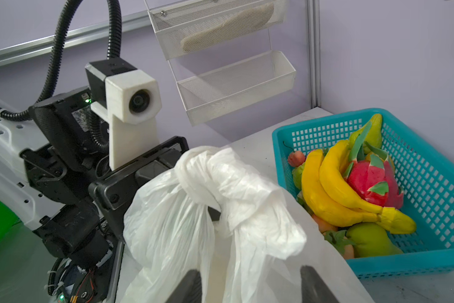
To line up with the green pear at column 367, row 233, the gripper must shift right.
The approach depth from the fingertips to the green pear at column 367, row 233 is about 6.1 inches.
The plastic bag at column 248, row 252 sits 4.3 inches from the camera.
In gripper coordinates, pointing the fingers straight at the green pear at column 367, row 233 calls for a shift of 6.8 inches to the right and 5.3 inches down.
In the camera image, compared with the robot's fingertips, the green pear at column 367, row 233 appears higher.
